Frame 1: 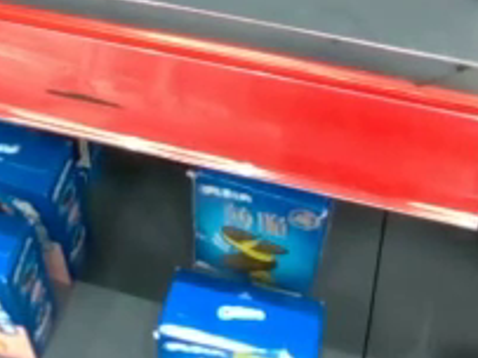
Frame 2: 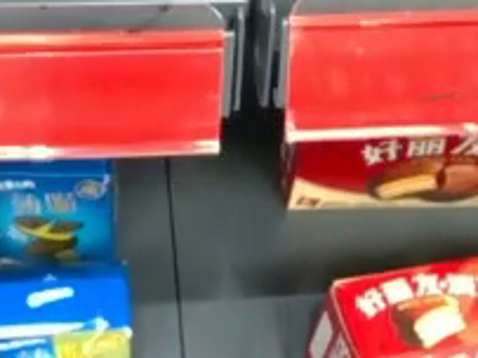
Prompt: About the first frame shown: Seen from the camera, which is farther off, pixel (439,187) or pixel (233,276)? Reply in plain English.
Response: The more distant is pixel (233,276).

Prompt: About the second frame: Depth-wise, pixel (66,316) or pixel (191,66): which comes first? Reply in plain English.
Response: That would be pixel (191,66).

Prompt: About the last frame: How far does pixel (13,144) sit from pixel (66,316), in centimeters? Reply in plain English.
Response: About 24.7 cm apart.

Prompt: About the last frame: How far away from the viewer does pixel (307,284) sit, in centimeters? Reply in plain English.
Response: Somewhere near 62.7 cm.

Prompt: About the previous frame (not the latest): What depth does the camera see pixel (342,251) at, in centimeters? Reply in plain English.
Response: It's about 64.5 cm away.

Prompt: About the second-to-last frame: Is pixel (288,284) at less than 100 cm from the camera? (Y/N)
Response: Y

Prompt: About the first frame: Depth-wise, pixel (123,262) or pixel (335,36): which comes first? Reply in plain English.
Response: The closer one is pixel (335,36).

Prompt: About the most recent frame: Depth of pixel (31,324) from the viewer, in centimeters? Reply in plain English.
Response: Somewhere near 45.8 cm.

